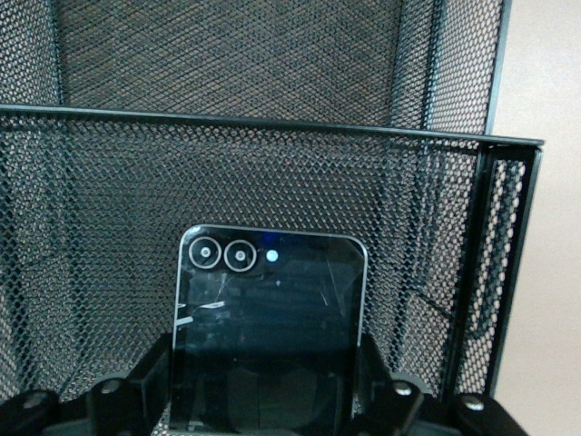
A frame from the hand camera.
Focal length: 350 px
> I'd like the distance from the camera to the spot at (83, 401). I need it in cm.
Looks like 10.5 centimetres.
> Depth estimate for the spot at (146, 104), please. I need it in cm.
Roughly 24.9 centimetres.
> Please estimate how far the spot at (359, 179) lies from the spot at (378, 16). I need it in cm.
11.7 centimetres or so.
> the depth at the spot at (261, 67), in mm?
About 251 millimetres.
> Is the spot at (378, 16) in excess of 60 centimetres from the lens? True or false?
False.
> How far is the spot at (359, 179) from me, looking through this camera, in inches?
Somewhere near 10.6 inches.
